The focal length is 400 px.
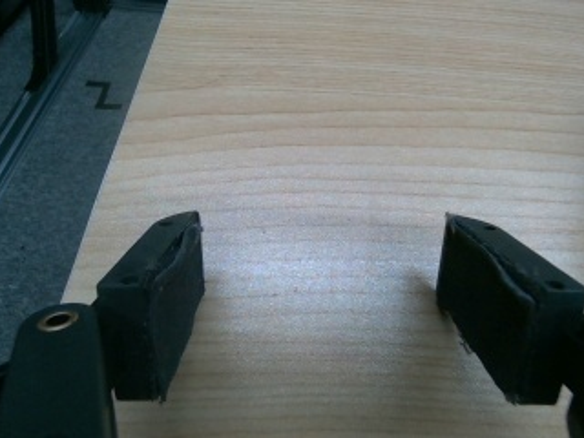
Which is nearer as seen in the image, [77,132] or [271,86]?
[271,86]

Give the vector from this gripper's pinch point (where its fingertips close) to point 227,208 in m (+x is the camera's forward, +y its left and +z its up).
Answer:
(0.006, 0.027, 0.011)

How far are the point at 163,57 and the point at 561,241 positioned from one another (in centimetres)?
15.1

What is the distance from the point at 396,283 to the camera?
0.358 feet

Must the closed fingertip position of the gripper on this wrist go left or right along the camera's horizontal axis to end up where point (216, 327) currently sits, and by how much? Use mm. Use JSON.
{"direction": "left", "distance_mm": 27}

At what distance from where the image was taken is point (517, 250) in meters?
0.08

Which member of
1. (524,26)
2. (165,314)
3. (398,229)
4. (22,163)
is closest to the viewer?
(165,314)

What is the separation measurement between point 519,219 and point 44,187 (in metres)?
0.99

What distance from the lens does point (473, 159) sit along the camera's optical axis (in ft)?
0.43

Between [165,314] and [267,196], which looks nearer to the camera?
[165,314]

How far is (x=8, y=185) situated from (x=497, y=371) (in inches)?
41.88

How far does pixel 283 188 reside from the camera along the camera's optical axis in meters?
0.12

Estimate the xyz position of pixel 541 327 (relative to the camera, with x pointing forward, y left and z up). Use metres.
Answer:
(0.065, -0.041, -0.018)

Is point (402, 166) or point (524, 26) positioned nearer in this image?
point (402, 166)

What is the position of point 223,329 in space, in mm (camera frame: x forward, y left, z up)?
(102, 18, -29)

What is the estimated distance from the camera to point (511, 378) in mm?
69

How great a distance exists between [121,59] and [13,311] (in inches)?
28.29

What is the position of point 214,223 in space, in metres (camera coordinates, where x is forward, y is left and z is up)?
(0.117, 0.023, -0.001)

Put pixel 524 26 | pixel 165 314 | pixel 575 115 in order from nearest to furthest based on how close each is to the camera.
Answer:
pixel 165 314, pixel 575 115, pixel 524 26

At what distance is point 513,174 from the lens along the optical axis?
128 mm

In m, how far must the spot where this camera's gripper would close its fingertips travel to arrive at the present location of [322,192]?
0.02

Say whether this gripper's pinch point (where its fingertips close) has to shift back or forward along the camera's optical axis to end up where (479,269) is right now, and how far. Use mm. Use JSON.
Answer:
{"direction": "back", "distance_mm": 35}

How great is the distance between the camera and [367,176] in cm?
12.7

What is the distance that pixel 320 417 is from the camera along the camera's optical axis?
9.3 cm

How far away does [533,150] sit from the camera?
0.438 feet

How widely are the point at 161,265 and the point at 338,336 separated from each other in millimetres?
51

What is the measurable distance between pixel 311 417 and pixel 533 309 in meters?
0.06
